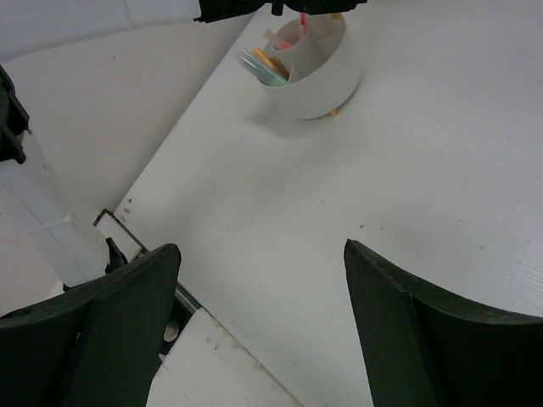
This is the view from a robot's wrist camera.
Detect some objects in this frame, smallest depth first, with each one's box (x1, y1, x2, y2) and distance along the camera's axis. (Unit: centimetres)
1. white round organizer: [261, 15, 362, 120]; 44.0 cm
2. pink marker: [263, 29, 291, 50]; 47.1 cm
3. orange marker: [252, 47, 277, 70]; 50.1 cm

